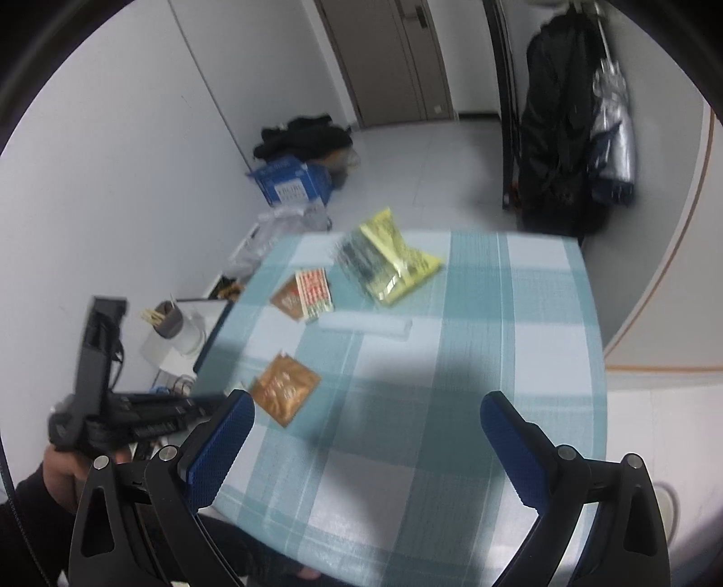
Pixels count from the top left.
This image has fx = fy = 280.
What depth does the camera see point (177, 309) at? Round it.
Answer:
68 cm.
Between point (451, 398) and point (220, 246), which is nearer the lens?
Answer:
Point (451, 398).
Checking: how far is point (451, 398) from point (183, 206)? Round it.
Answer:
108 cm.
